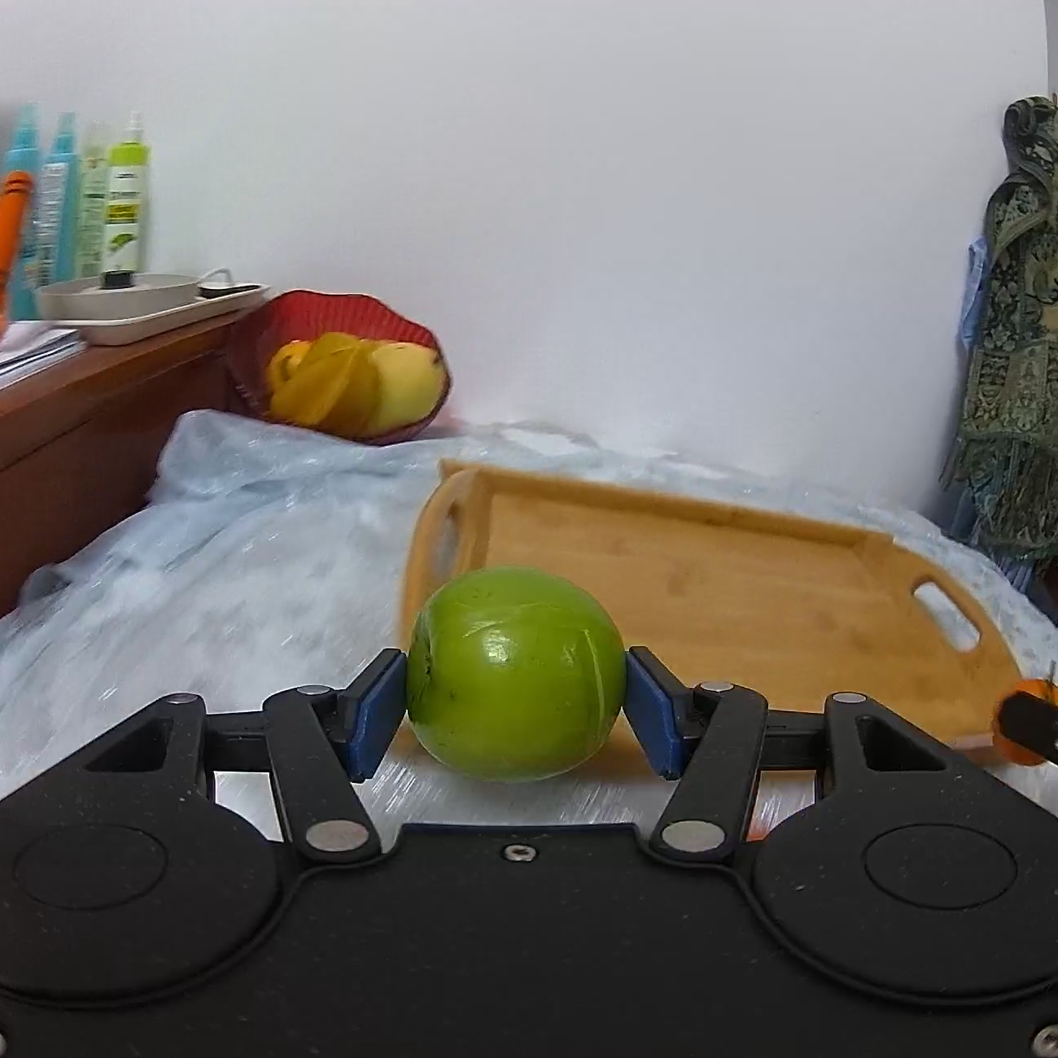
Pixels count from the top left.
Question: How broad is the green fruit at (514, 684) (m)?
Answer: approx. 0.049 m

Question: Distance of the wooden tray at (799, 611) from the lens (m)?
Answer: approx. 0.354 m

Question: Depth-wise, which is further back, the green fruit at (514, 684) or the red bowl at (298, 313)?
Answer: the red bowl

